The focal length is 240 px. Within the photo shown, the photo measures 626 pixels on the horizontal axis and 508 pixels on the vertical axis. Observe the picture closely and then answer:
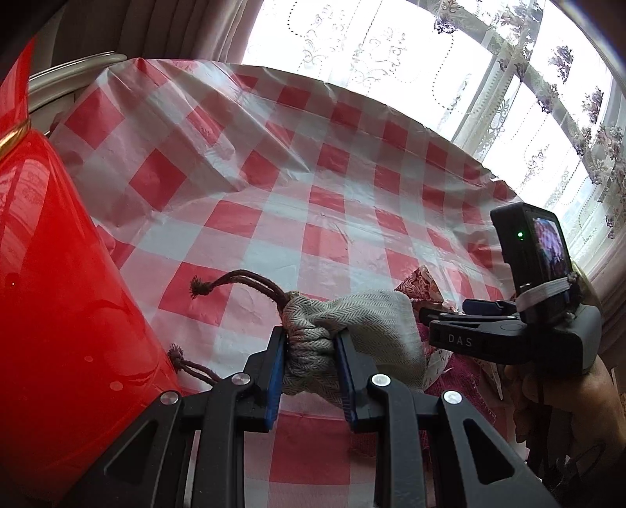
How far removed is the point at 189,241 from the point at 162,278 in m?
0.052

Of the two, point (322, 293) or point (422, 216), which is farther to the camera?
point (422, 216)

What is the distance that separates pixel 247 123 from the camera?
1.013ft

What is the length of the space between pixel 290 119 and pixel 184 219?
29.2cm

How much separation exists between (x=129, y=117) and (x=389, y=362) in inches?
12.89

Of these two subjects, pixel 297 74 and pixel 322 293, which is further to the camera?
pixel 297 74

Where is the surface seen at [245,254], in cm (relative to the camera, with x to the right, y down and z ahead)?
(-6.3, -1.5, 23.6)

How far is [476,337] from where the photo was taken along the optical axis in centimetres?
11.8

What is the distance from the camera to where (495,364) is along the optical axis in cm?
20.2

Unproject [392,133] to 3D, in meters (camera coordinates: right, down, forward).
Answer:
(0.175, -0.283, 0.424)

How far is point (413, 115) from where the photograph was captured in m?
0.450

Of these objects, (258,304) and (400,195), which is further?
(400,195)

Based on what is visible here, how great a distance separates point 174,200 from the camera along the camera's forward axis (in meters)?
0.243

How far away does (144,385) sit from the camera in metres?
0.071

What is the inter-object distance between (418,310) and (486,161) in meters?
0.609

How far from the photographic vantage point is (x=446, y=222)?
0.434 m

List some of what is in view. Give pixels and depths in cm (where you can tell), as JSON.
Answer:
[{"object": "grey herringbone drawstring pouch", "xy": [368, 324], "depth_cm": 12.2}, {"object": "red thermos", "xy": [59, 313]}, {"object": "curtained window", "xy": [430, 59]}]

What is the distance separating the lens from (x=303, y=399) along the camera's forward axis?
0.156 m
